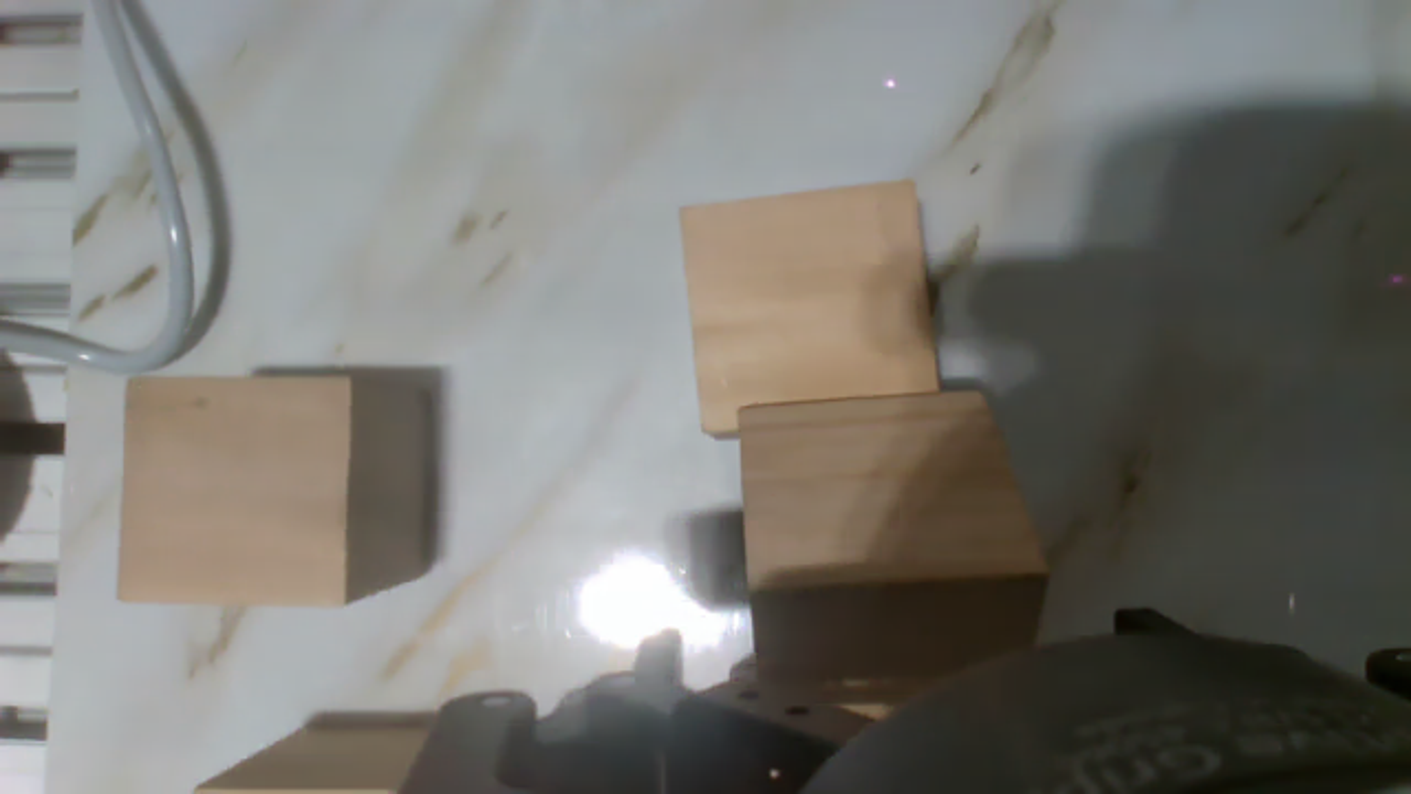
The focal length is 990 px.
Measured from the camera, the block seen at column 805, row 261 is 25 centimeters away.
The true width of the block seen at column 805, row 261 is 6 centimeters.
